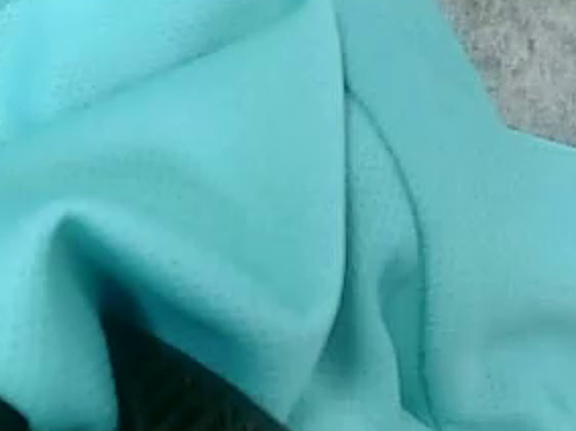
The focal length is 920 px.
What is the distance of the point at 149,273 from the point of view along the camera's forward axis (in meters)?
0.126

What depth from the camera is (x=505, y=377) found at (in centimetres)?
15.7

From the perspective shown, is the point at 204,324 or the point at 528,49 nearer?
the point at 204,324

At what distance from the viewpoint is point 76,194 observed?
0.126 metres

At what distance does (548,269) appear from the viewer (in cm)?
15.9

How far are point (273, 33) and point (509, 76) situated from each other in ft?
0.178

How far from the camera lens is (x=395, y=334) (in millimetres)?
154

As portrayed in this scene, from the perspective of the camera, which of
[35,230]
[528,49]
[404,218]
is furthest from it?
[528,49]

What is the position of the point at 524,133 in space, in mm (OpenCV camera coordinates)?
(42, -15, 177)

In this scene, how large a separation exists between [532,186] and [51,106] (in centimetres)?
8.2

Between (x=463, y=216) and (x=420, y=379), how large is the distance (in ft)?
0.089

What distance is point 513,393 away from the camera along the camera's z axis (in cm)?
15.6

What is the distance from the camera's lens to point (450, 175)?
159mm

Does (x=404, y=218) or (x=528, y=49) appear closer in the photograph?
(x=404, y=218)

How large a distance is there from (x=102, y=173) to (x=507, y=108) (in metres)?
0.085

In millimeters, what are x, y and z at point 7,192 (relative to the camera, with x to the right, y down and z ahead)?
(-39, -3, 126)

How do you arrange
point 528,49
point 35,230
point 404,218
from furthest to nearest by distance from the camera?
point 528,49 → point 404,218 → point 35,230

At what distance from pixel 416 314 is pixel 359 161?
0.026 meters

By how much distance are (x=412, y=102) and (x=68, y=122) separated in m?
0.060

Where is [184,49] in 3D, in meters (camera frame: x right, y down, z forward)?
(-0.016, -0.026, 0.144)

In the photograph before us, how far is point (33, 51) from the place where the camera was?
0.139 metres

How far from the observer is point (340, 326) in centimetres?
14.8
